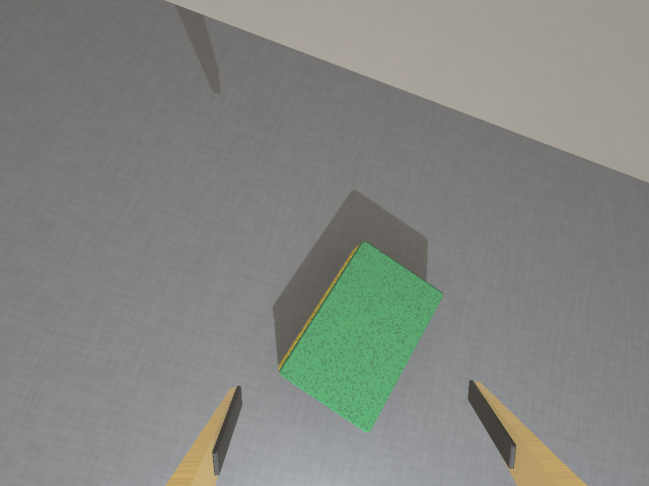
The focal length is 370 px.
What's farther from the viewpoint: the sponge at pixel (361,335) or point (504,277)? point (504,277)
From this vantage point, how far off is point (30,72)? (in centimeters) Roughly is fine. 28 centimeters
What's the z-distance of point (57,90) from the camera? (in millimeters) 279 millimeters
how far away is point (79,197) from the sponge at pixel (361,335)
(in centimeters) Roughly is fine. 22 centimeters
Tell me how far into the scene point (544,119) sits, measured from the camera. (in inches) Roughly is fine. 48 inches
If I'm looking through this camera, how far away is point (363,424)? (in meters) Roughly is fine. 0.23 meters
